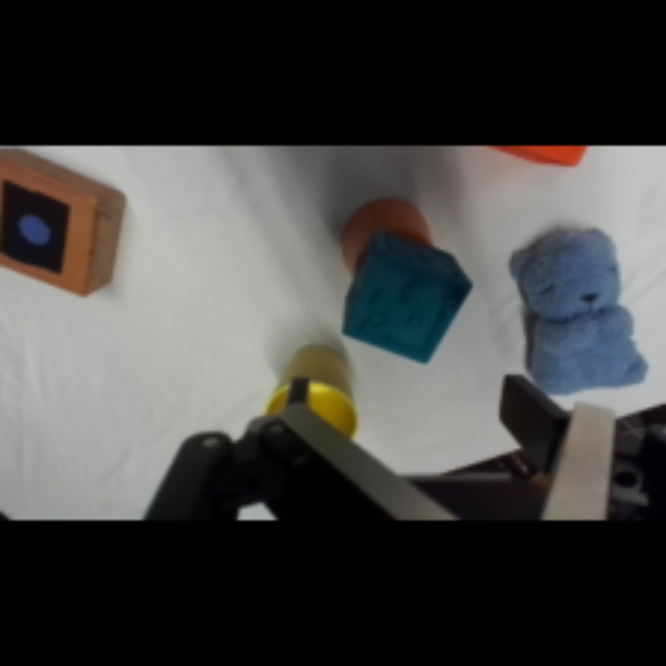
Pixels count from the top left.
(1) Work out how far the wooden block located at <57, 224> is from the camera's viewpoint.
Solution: It's 276mm away.
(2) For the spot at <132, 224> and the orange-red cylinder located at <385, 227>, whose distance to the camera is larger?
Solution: The spot at <132, 224> lies farther out.
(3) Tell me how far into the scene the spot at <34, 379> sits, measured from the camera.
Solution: That's 383mm.
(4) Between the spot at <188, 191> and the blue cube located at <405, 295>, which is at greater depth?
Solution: Farther: the spot at <188, 191>
